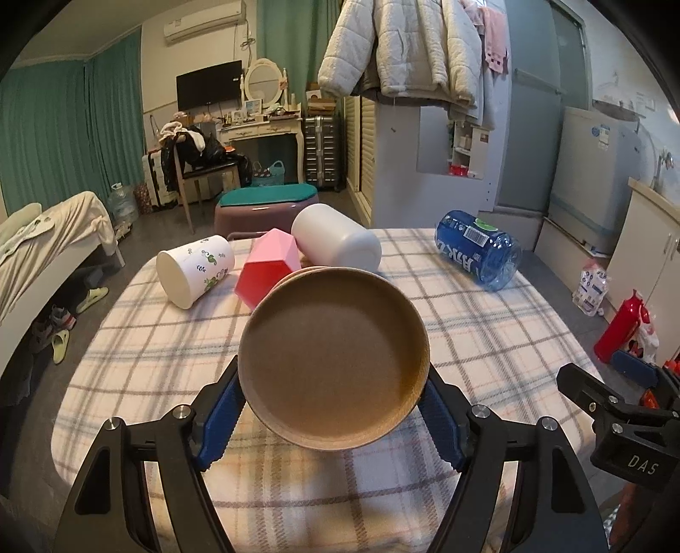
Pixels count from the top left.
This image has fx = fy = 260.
Q: The point at (218, 336) — depth (cm)? Round it. Digits only.
A: 24
Q: distance from camera to the brown paper cup near (334, 362) (cm)? Round it. Digits only.
A: 10
Q: dist the brown paper cup near (334, 362) to the point at (206, 120) (cm)? Round it. Digits only.
A: 286
Q: For this image, determine the depth of the point at (423, 110). (Unit: cm) Round it. Digits only.
A: 104
Q: Pick the farther one: the point at (145, 382) or the point at (390, 368).
A: point at (145, 382)
Q: Which one is farther, camera-wise: the point at (206, 120) or the point at (317, 373)?
A: point at (206, 120)
